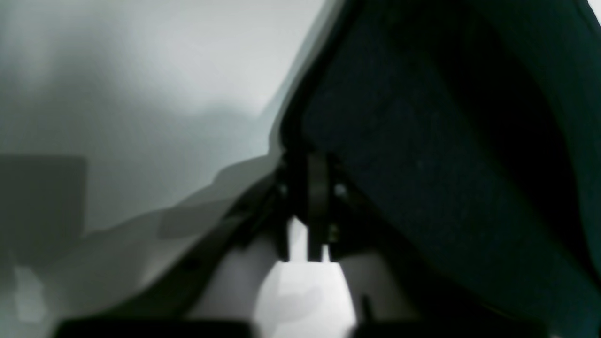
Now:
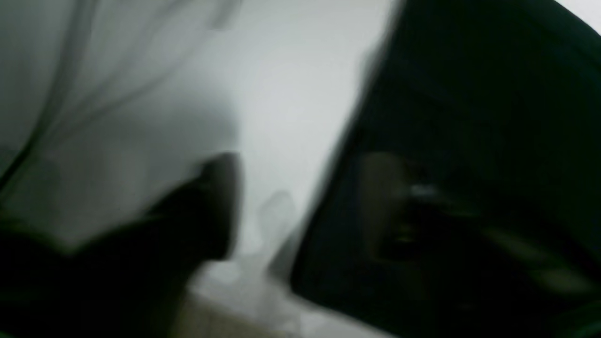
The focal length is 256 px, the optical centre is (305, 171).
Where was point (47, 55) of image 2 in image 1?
out of view
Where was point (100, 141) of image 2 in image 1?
out of view
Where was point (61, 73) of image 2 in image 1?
out of view
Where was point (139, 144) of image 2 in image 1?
out of view
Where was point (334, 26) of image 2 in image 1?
out of view
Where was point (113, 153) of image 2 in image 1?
out of view
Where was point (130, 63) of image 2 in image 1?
out of view
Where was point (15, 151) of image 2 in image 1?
out of view
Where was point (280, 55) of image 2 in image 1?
out of view
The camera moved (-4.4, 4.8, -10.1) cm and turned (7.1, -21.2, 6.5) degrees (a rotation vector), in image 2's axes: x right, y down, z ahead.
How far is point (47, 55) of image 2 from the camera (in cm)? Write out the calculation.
Match in image 1: out of view, so can't triangulate
Estimated depth ≈ 21.3 cm
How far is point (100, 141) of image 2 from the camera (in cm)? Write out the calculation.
Match in image 1: out of view, so can't triangulate
Estimated depth ≈ 21.1 cm
